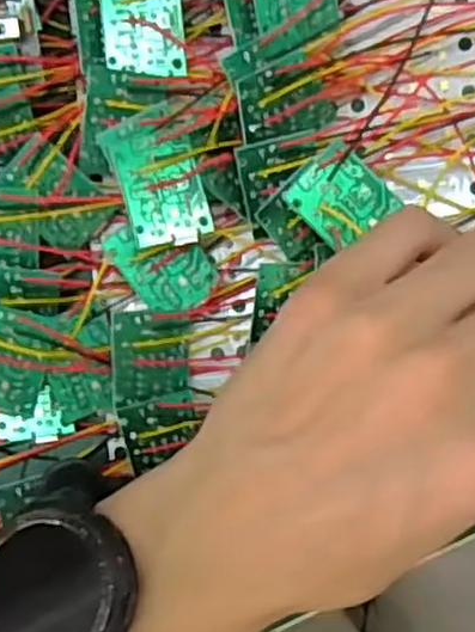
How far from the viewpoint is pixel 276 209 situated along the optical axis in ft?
0.870

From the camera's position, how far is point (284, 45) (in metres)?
0.275

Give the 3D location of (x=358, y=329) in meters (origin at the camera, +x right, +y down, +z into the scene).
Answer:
(0.031, 0.004, 0.218)

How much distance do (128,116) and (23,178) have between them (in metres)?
0.040

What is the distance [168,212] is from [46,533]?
105mm

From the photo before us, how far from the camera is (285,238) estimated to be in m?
0.270

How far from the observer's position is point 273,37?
0.274 m

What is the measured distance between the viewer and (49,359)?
28.0 centimetres

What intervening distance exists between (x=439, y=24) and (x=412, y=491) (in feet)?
0.541

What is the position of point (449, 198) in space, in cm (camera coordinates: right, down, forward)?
(7.0, -3.9, 28.5)

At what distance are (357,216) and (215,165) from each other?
50 millimetres

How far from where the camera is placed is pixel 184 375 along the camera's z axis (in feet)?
0.941

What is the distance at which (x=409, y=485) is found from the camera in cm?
20.5

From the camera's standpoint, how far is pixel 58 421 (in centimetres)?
29.0

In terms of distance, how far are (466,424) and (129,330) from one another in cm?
11.9

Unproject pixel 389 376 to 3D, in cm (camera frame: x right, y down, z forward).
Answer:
(3.7, 1.5, 20.9)

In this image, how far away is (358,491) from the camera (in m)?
0.209
